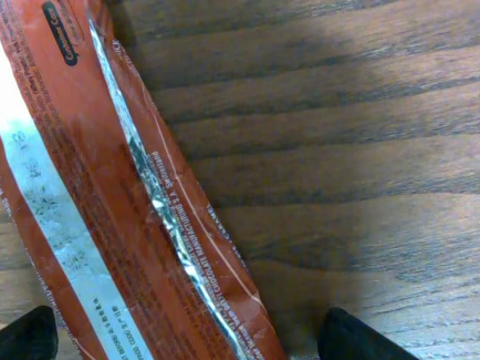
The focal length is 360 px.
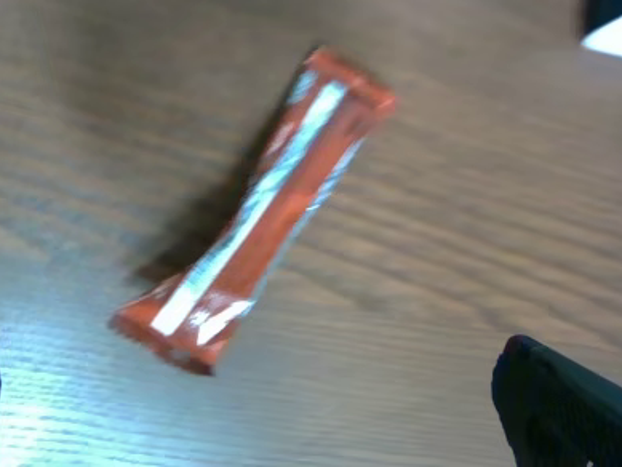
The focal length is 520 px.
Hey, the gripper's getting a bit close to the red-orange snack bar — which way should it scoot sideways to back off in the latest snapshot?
right
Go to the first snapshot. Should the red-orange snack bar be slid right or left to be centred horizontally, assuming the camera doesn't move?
right
